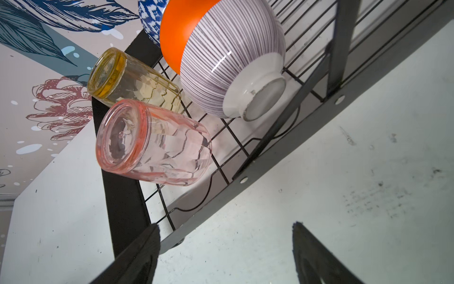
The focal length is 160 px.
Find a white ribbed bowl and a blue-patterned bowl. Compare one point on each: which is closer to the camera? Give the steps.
White ribbed bowl: pixel (234, 54), depth: about 12.0 cm
Blue-patterned bowl: pixel (150, 20), depth: about 20.2 cm
Depths: 12.0 < 20.2
Closer: white ribbed bowl
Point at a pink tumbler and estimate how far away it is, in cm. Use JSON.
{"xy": [153, 145], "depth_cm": 13.7}
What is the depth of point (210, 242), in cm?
19.3
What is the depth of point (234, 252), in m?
0.178
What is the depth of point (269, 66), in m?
0.130
